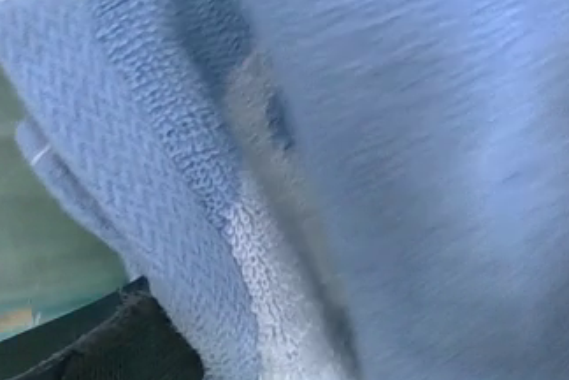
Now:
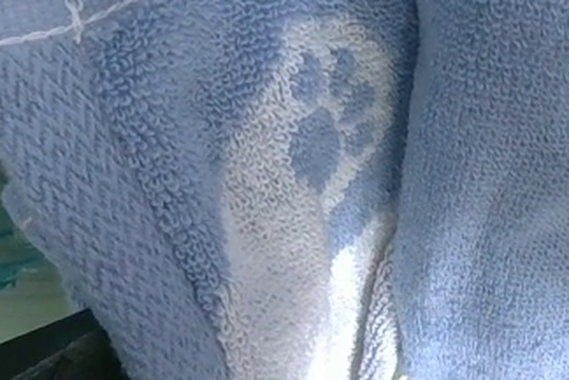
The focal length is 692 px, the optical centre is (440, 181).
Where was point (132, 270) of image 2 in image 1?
moved
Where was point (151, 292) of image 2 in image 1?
moved
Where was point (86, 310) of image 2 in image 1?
on the gripper
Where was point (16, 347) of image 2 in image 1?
on the gripper
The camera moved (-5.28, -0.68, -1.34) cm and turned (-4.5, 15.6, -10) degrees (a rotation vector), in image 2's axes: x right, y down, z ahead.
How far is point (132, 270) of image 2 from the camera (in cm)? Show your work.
Same point in image 1: it moved, so can't triangulate
Depth ≈ 10.0 cm
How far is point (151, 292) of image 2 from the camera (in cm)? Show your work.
Same point in image 1: it moved, so can't triangulate
Depth ≈ 10.2 cm
